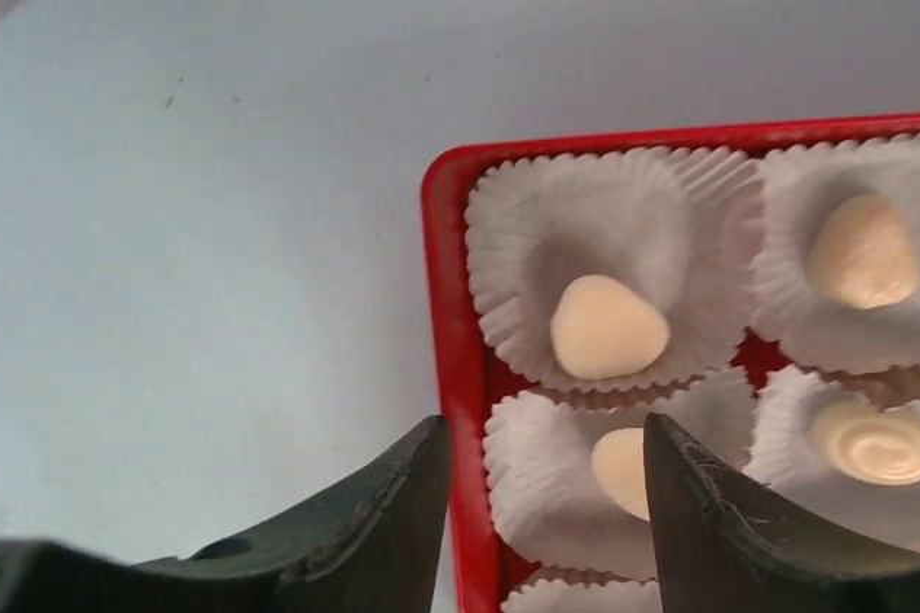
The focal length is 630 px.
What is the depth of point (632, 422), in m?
0.194
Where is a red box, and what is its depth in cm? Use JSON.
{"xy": [475, 377], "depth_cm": 20.2}
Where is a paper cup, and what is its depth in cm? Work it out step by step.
Pixel: (642, 217)
Opposite edges: (470, 282), (750, 259)
Size in the image = √((750 - 470)² + (282 - 259)²) = 281 px
Actual size ≈ 8.4 cm
Distance = focal length · actual size / size in the image = 630 · 8.4 / 281 = 18.8 cm
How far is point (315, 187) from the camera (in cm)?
20.9
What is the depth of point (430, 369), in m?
0.217
